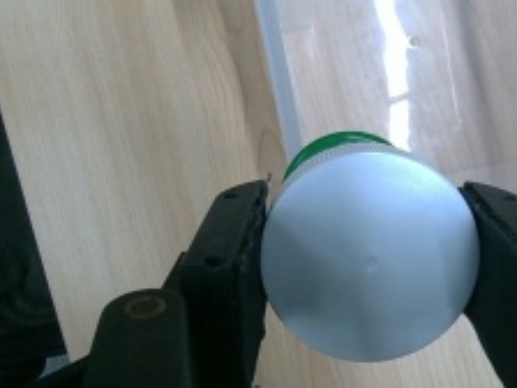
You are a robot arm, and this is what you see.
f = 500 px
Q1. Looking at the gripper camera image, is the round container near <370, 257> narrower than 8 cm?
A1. Yes.

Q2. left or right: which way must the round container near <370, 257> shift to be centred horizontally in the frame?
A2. left

